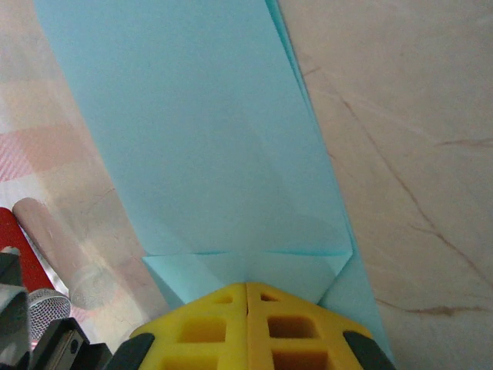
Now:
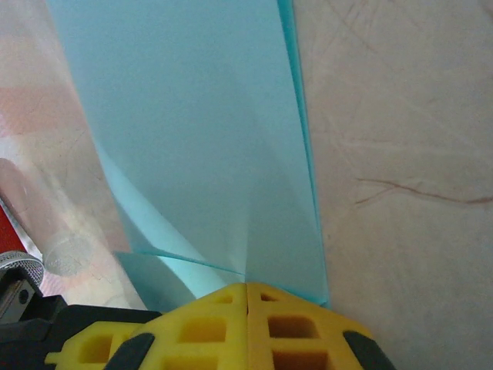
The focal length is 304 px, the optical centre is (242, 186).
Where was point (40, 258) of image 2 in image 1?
[66, 294]
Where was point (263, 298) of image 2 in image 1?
on the gripper
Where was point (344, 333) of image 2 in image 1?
on the gripper
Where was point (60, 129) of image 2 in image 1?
[82, 186]
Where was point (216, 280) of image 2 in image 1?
hidden
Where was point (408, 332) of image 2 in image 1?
out of view
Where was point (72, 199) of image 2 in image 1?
[95, 245]
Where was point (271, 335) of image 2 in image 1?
on the gripper
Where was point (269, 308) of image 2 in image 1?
on the gripper
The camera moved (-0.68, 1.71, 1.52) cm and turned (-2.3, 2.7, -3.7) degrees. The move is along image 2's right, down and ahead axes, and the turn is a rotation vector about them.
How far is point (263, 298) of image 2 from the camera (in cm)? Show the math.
Match in image 1: it moves with the camera, so can't triangulate
Depth by eye ≈ 8.1 cm
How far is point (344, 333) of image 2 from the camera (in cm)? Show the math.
Match in image 1: it moves with the camera, so can't triangulate
Depth by eye ≈ 6.2 cm
